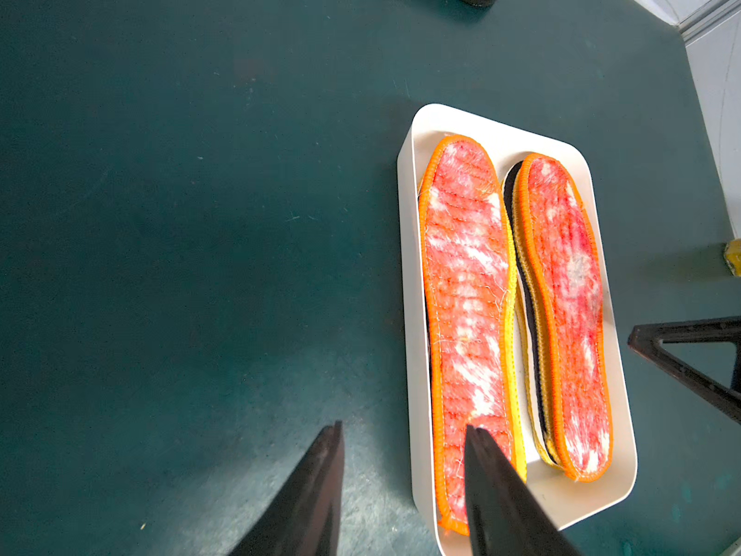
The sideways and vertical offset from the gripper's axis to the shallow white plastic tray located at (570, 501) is 118 mm right and 153 mm down.
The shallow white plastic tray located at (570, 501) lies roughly 204 mm from the fingertips.
